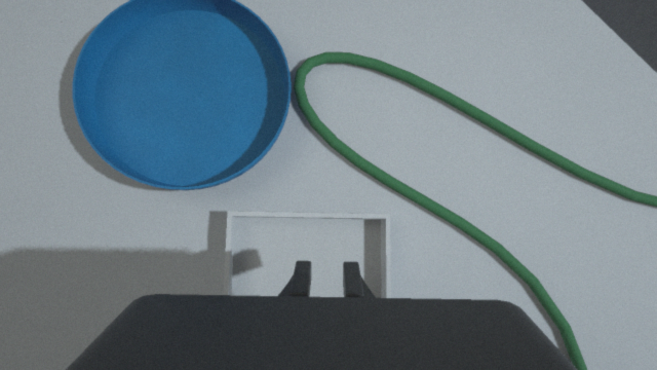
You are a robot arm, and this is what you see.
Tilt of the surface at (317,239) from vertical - 90°
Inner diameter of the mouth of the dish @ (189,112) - 11 cm
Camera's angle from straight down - 10°
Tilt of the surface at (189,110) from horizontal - 0°
